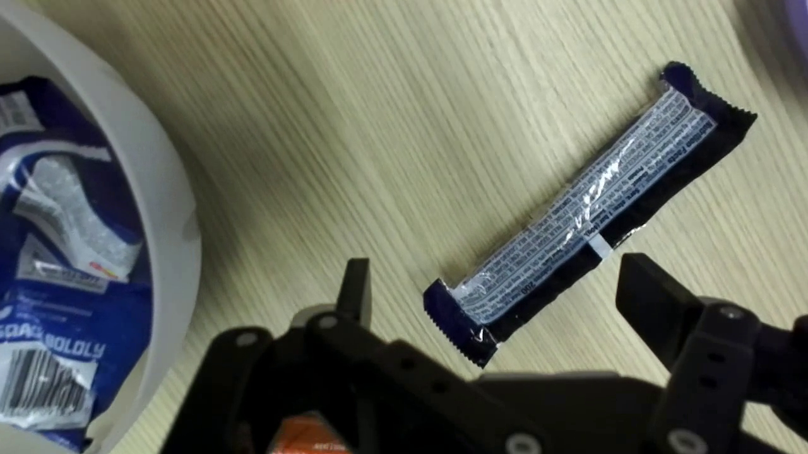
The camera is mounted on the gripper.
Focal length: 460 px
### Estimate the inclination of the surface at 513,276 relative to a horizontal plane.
around 3 deg

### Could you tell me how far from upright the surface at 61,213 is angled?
around 67 deg

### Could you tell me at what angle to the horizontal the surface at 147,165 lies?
around 81 deg

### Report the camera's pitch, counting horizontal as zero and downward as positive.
around 77 deg

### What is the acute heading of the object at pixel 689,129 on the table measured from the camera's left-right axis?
around 46 deg

